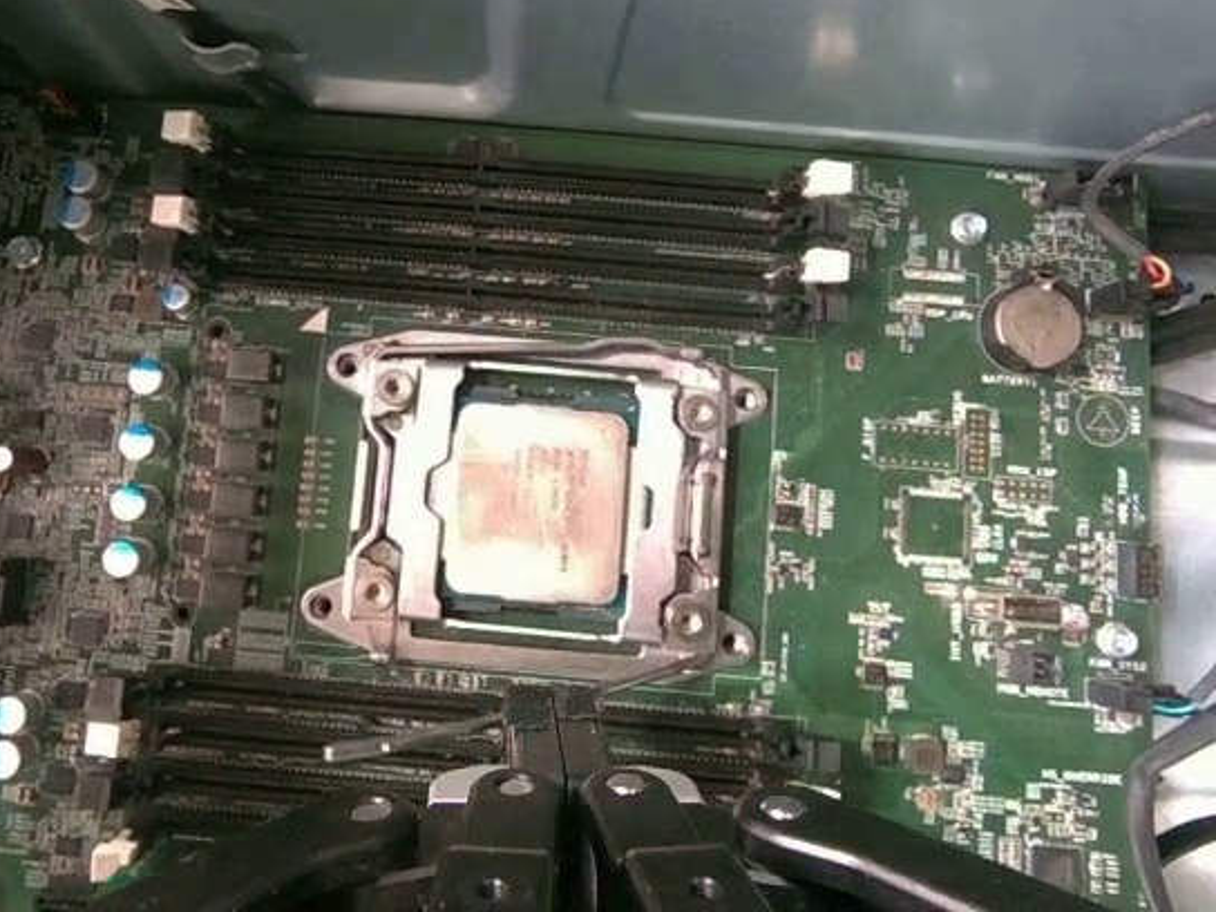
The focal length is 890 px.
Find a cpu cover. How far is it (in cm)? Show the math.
Pixel: (685, 486)
Endpoints: (361, 496), (720, 519)
Apparent size = sqrt((720 - 361)^2 + (519 - 496)^2) = 360 px
Real size ≈ 8.1 cm
Depth = focal length * real size / apparent size = 890 * 8.1 / 360 = 20.0 cm
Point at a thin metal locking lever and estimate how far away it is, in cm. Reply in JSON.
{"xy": [410, 738], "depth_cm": 19.2}
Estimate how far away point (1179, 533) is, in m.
0.217
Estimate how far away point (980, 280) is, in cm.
21.2
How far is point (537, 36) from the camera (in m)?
0.180
